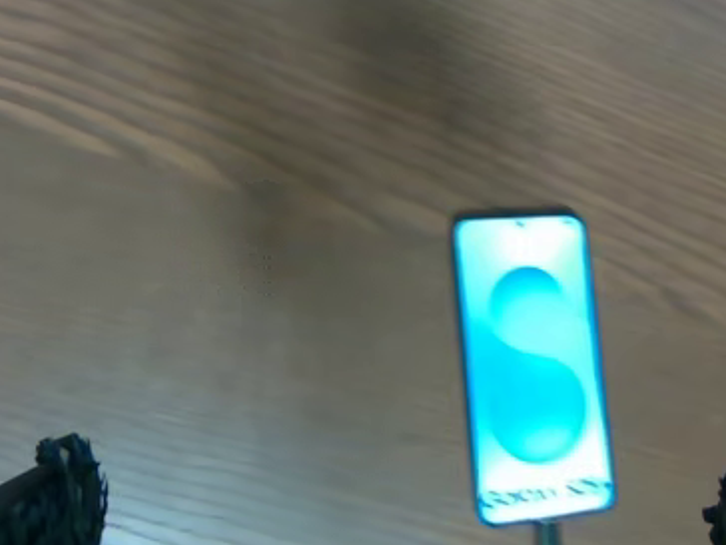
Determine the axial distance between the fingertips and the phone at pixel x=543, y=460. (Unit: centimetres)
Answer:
18.4cm
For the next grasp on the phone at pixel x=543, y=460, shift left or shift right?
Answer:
Right
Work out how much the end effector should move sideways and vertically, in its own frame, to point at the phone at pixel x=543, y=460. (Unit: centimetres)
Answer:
6.9cm right / 15.8cm down
